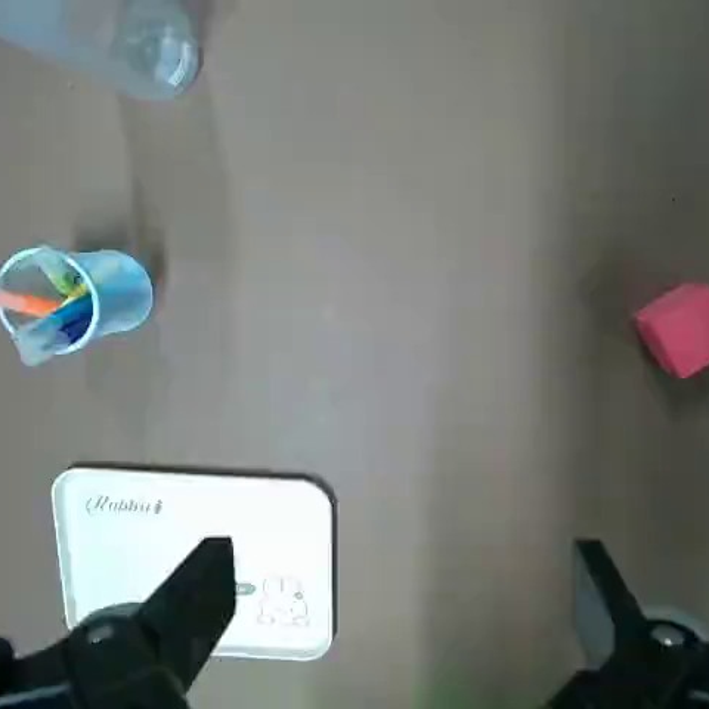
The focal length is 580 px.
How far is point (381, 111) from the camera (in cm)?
53.1
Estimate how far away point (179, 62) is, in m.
0.498
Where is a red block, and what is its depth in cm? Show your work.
Position in the image: (689, 331)
Edge pixels: (666, 293), (708, 366)
Apparent size = √((708 - 666)² + (366 - 293)²) = 84 px
Real size ≈ 7.9 cm
Depth = focal length · real size / apparent size = 580 · 7.9 / 84 = 54.5 cm
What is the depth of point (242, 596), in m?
0.640
